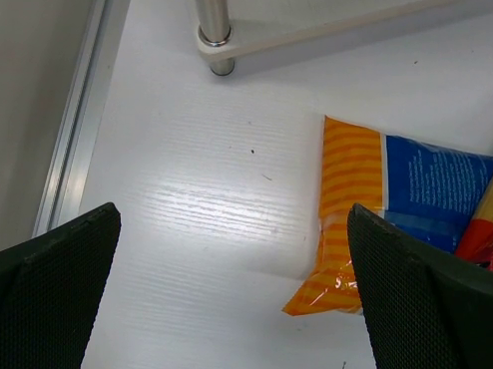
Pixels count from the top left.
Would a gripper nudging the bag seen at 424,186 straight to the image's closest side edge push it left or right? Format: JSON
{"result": "right"}
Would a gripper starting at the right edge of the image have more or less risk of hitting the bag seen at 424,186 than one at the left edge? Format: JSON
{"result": "more"}
